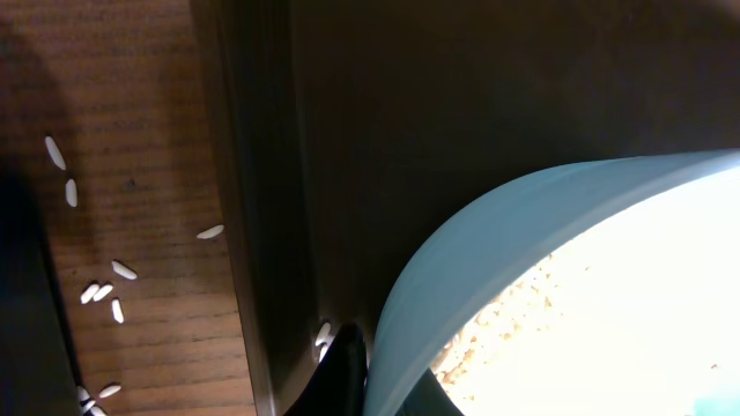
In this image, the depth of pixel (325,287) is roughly 97 mm.
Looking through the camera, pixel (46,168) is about 83 mm away.
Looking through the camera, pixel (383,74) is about 80 mm away.
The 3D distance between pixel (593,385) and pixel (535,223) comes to 76 mm.
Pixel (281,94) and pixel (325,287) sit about 48 mm from each other.
